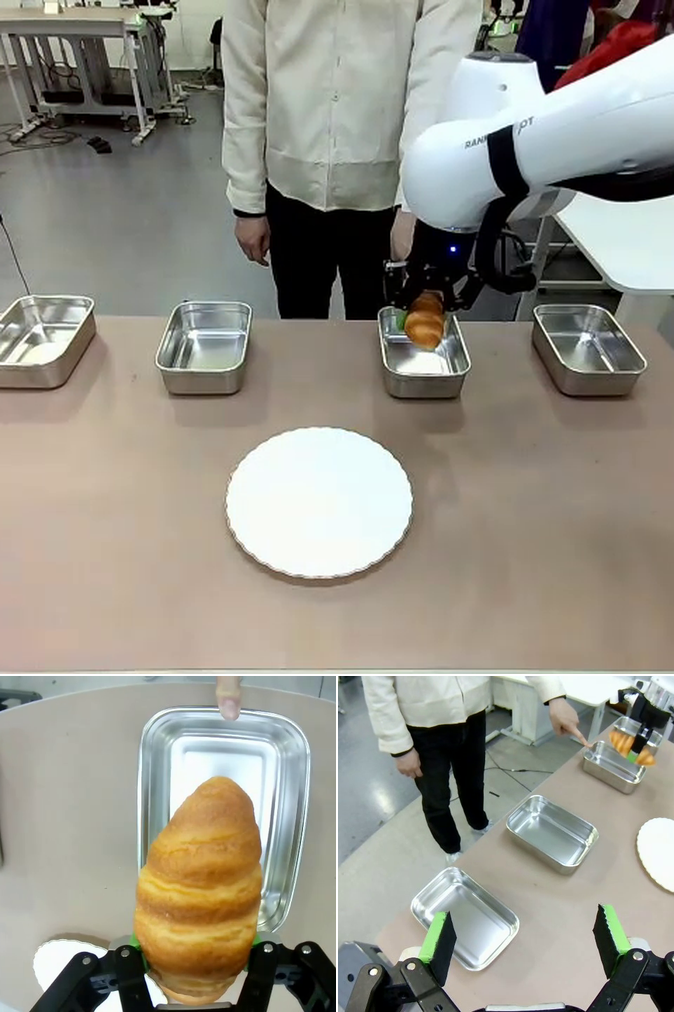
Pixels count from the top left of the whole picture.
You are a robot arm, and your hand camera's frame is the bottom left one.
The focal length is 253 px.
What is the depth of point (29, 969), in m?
0.349
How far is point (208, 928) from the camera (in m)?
0.094
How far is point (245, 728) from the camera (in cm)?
18.5
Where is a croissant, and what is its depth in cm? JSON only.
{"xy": [200, 894], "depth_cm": 9.4}
